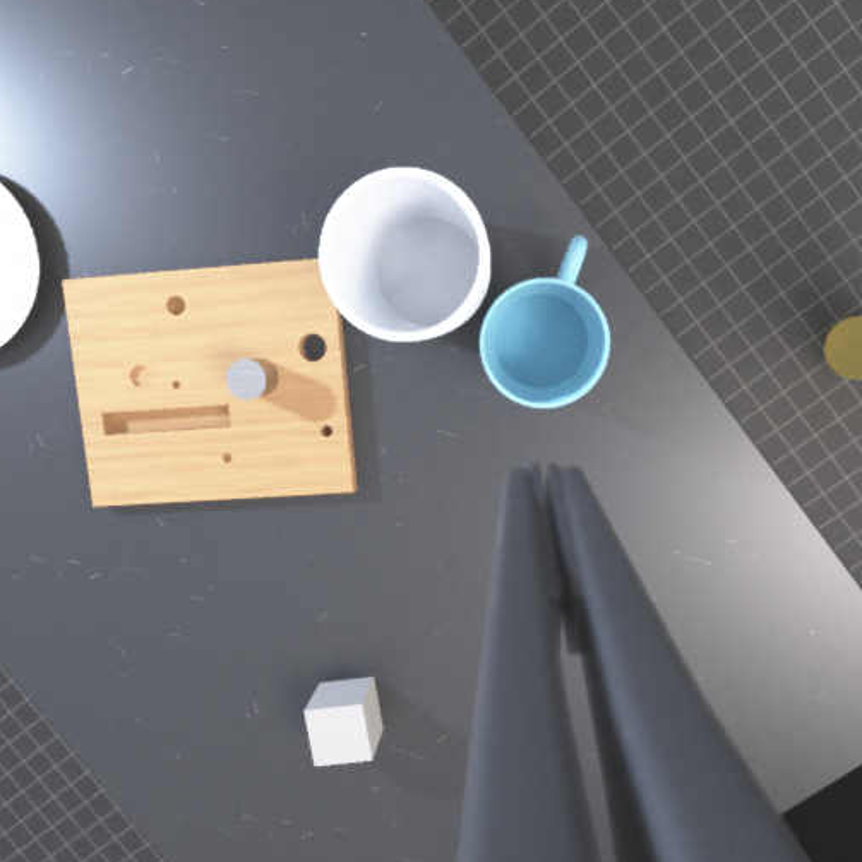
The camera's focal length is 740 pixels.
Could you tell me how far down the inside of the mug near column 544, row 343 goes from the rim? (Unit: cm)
~8.3 cm.
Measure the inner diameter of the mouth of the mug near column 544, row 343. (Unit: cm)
~7.0 cm.
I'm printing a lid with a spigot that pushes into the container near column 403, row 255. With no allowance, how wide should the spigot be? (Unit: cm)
~8.3 cm.
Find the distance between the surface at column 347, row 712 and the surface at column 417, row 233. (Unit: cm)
~33.6 cm.
